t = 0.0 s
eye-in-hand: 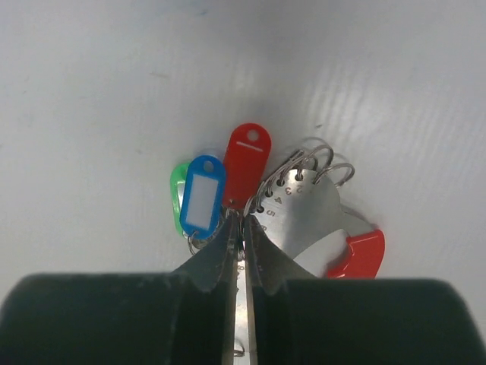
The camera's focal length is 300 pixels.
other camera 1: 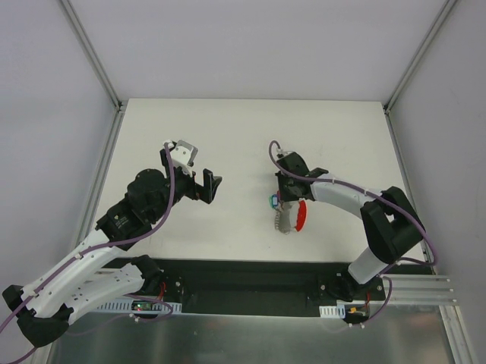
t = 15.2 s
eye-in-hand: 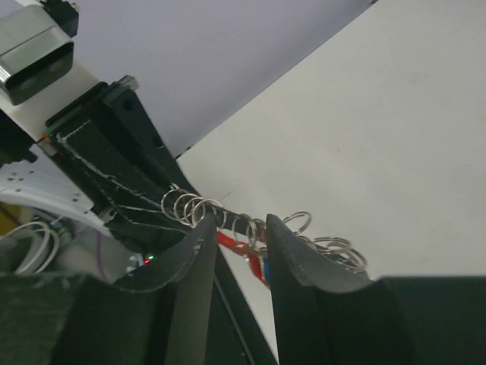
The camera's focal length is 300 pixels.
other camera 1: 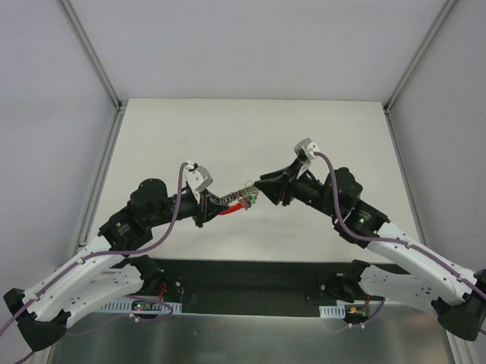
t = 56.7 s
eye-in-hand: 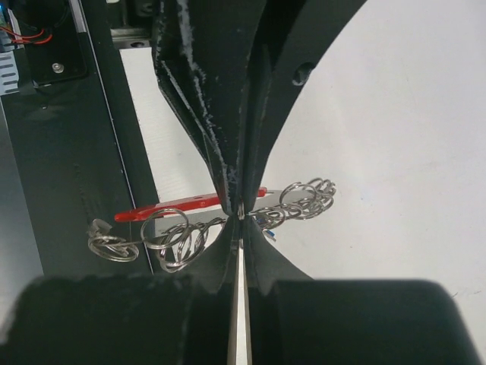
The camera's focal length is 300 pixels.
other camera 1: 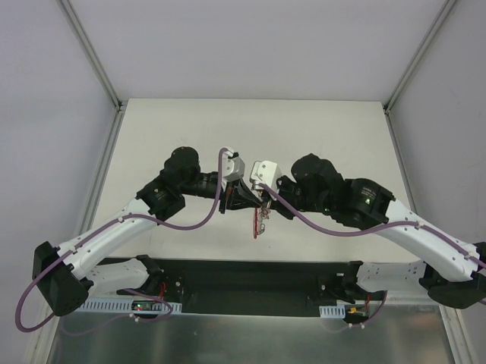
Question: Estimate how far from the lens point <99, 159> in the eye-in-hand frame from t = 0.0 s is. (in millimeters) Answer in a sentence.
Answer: It's about 171 millimeters away.

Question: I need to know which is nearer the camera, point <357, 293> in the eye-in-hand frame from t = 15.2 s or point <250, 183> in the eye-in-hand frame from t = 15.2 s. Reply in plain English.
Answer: Going with point <357, 293> in the eye-in-hand frame from t = 15.2 s.

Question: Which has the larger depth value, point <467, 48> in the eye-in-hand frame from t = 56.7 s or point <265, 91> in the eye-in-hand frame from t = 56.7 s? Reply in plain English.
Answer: Point <467, 48> in the eye-in-hand frame from t = 56.7 s, I'd say.

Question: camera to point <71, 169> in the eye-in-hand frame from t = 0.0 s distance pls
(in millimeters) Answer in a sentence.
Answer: Its depth is about 176 millimeters.

